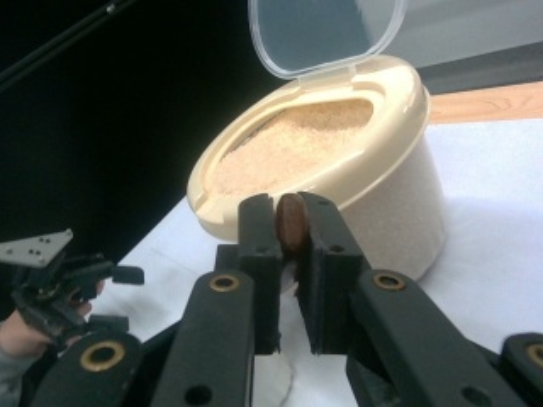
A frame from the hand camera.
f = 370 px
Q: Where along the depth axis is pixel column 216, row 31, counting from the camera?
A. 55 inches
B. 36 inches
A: A
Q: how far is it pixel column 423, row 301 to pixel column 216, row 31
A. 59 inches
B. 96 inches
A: A
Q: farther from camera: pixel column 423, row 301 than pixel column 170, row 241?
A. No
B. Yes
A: A
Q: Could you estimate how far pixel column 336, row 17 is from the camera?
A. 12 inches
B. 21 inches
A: A
